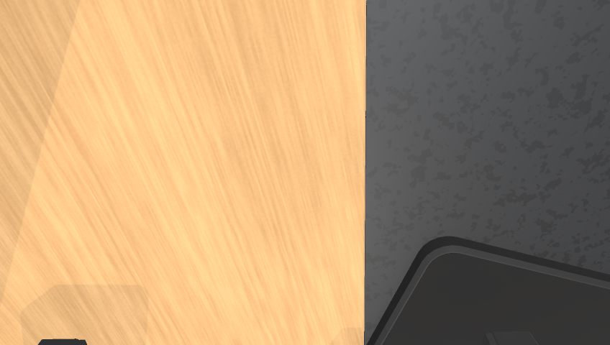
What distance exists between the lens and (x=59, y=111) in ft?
0.42

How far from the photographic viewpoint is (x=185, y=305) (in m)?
0.17

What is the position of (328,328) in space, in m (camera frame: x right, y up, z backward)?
(0.009, -0.064, -0.177)

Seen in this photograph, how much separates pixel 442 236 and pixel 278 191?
0.06 meters

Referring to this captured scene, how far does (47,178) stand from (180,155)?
4.4 centimetres

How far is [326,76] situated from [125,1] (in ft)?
0.19

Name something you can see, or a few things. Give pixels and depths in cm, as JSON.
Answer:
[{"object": "phone", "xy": [493, 298], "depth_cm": 15.7}]

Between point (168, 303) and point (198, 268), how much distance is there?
22 mm

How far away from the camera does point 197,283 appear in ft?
0.54

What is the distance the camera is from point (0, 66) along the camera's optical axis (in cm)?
12.1

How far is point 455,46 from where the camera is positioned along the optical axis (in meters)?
0.12

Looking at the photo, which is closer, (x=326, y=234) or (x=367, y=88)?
(x=367, y=88)

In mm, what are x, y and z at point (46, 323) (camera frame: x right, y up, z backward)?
(-102, -60, -172)

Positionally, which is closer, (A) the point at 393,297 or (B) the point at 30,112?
(B) the point at 30,112

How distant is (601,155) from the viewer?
0.14 meters

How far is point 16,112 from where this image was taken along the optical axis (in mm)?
128

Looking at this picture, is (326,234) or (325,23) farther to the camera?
(326,234)

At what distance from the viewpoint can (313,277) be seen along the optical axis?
16.3cm
